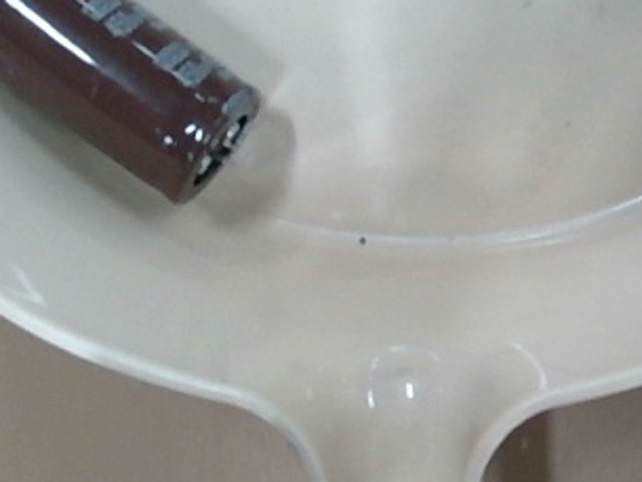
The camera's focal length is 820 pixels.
**Question:** At what distance from the camera does the spot at column 478, row 249 appear? Measure in cm.
**Answer:** 17.6 centimetres

**Question:** Give a pixel on a pan, and its distance along the optical axis in cm.
**Answer:** column 615, row 85, 16.7 centimetres

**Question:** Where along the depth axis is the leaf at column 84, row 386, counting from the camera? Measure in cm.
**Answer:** I can't answer that: there isn't a leaf in the photo.

**Question:** Depth-wise, the spot at column 470, row 236 or the spot at column 598, row 335: which comes first?
**Answer:** the spot at column 598, row 335

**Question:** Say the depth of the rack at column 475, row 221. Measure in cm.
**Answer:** I can't see the rack here.

